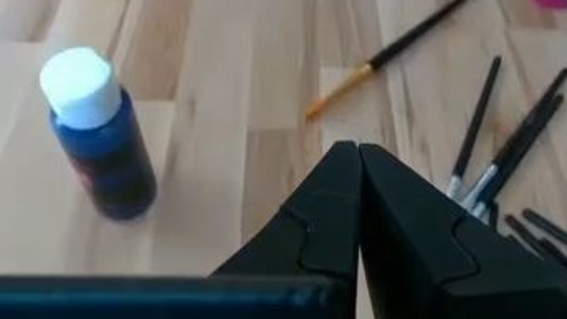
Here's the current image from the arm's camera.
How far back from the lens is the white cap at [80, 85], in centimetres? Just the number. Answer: 20.3
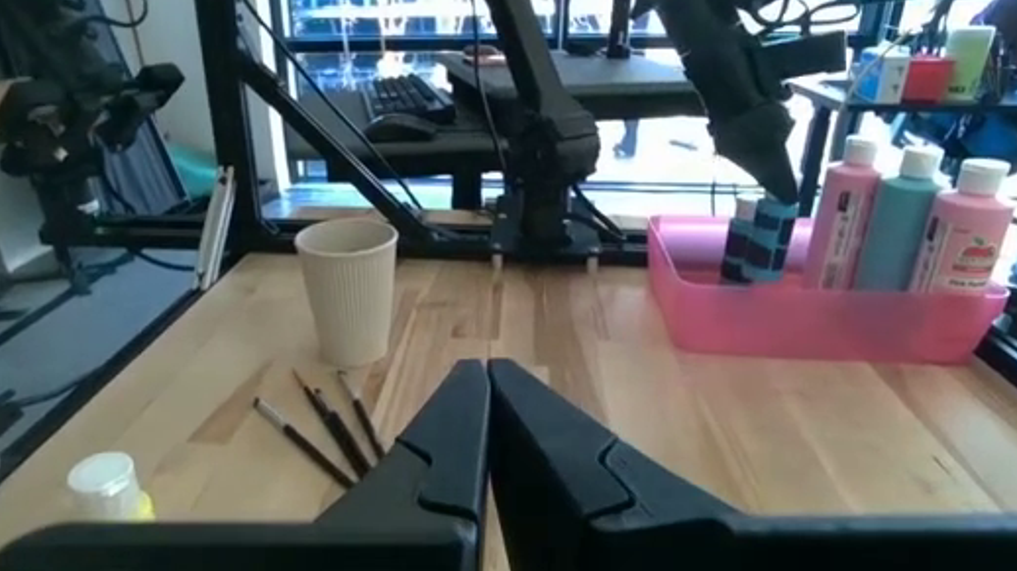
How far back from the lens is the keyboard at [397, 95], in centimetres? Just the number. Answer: 125.4
